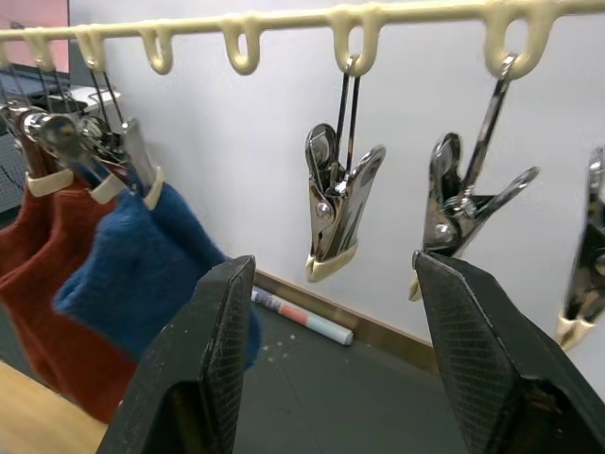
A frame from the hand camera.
What's the depth of the surface at column 189, row 219 in this frame? Roughly is fine.
Answer:
I'd say 8 inches.
What's the depth of the surface at column 456, row 291 in this frame? Roughly is fine.
Answer:
I'd say 3 inches.
What's the depth of the surface at column 449, row 265 in this frame? Roughly is fine.
Answer:
I'd say 3 inches.
What's the depth of the surface at column 40, row 404 in this frame? Roughly is fine.
Answer:
I'd say 11 inches.
What's the depth of the surface at column 27, row 130 in this frame? Roughly is fine.
Answer:
I'd say 7 inches.
